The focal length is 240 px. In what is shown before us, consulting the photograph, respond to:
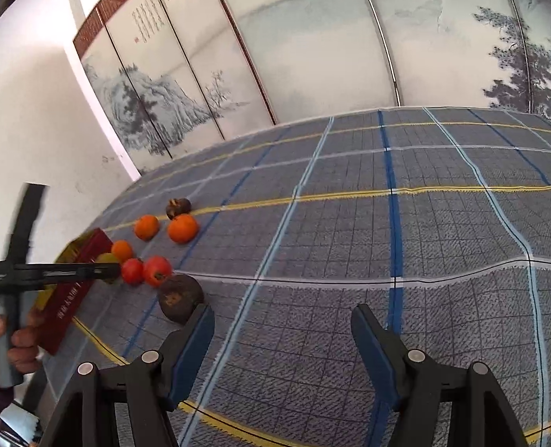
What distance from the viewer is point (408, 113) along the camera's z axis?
1.276 ft

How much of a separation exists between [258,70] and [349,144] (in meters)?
0.690

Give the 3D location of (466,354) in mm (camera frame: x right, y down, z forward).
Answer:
(101, 66, 83)

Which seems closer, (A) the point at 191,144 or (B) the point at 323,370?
(B) the point at 323,370

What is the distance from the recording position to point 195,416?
107mm

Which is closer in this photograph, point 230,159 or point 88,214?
point 230,159

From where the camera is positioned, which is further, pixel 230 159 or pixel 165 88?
pixel 165 88

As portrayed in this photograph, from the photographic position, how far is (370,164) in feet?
0.879

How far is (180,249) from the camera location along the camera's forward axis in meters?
0.269

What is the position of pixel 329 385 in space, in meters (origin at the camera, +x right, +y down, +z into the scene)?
(0.028, 0.084, 0.104)

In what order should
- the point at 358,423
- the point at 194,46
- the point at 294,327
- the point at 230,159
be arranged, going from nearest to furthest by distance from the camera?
1. the point at 358,423
2. the point at 294,327
3. the point at 230,159
4. the point at 194,46

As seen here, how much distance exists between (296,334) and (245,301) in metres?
0.052

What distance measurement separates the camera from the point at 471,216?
0.152 meters

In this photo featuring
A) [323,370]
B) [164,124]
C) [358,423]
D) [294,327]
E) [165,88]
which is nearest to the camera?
[358,423]

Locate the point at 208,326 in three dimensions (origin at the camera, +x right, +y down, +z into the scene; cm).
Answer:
(-2.9, 4.4, 9.6)

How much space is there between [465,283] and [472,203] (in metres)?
0.092

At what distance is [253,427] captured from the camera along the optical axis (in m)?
0.095

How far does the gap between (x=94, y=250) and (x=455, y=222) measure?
1.572 feet

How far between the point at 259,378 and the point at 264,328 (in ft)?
0.117

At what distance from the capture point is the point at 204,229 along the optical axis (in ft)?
0.929

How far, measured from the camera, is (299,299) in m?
0.157

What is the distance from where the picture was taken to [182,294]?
0.560 feet

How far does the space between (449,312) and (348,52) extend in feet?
2.767
